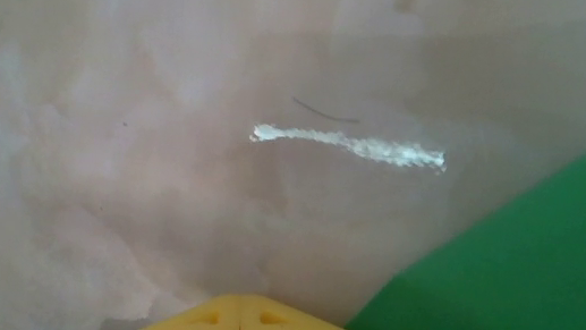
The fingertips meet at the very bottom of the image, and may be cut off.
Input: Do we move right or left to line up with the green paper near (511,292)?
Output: right
